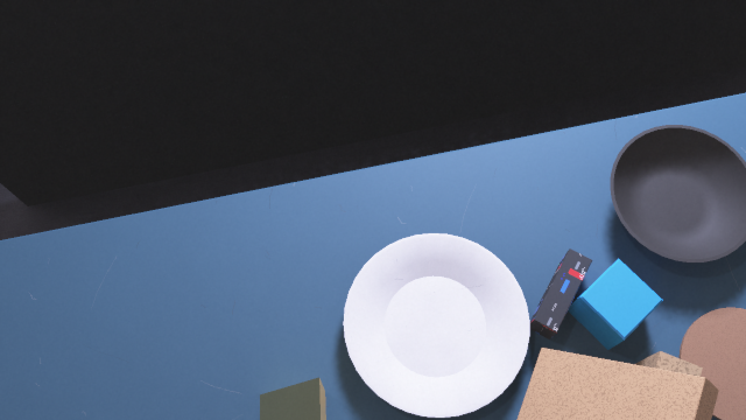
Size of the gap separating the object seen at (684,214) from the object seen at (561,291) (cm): 3.9 cm
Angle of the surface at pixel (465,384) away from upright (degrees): 63°
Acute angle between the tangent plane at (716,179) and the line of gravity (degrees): 50°
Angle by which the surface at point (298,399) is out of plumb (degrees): 34°
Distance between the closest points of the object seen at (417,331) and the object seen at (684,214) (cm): 10.1 cm
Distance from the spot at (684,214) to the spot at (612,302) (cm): 13.1 cm
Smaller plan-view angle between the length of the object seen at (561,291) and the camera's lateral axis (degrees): 60°
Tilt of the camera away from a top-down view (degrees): 20°
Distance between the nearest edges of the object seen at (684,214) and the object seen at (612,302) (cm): 2.9 cm
